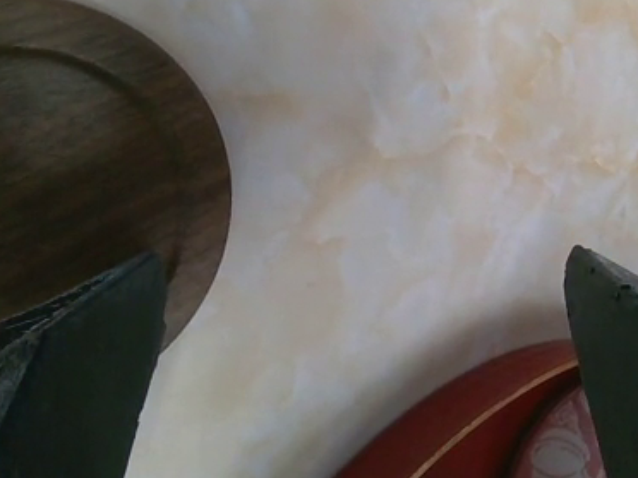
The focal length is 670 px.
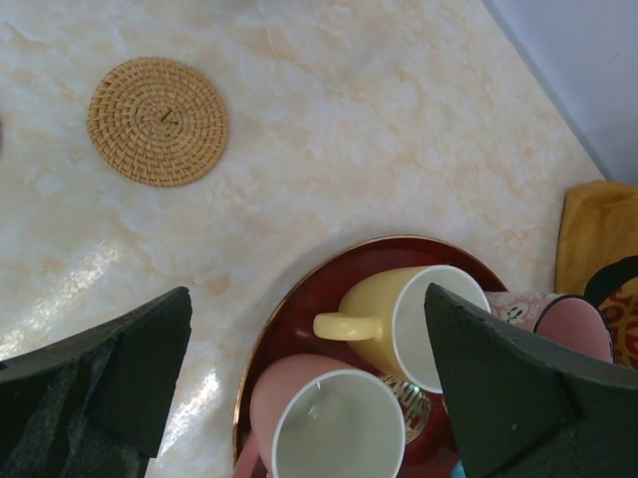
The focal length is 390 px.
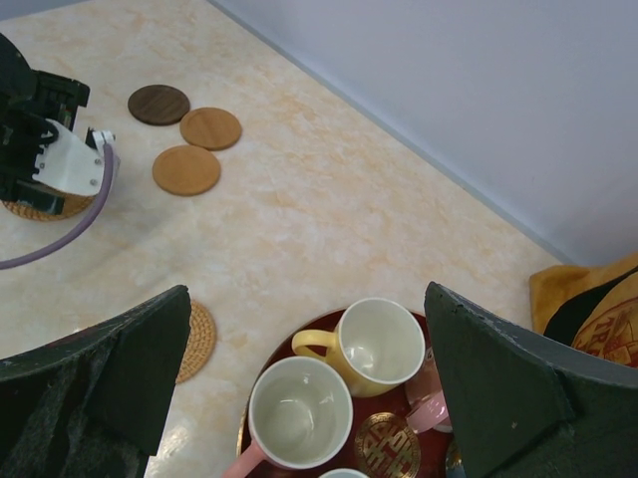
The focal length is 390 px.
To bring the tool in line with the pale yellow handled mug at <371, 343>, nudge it right.
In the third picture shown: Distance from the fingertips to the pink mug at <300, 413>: 28cm.
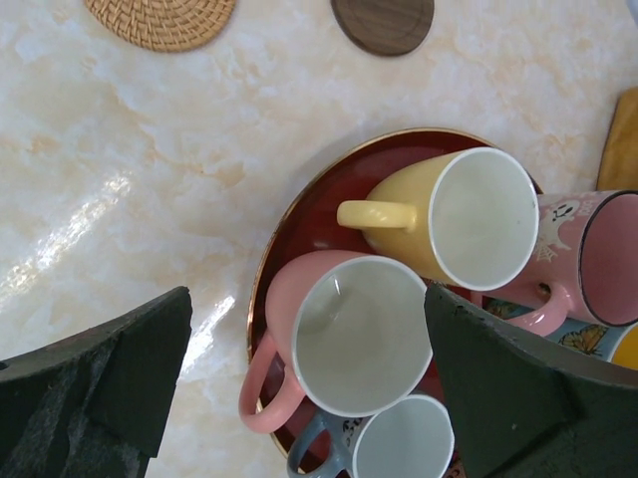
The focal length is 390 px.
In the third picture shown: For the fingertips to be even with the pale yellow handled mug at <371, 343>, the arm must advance 11cm.
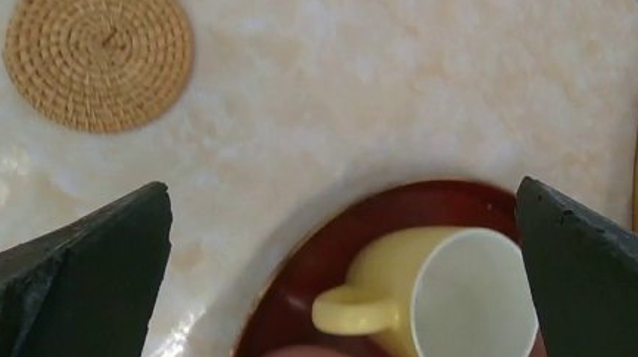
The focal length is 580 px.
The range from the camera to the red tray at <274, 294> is 34cm.
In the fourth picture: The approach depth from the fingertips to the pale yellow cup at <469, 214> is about 11cm.
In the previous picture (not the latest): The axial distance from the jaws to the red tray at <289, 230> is 10cm.
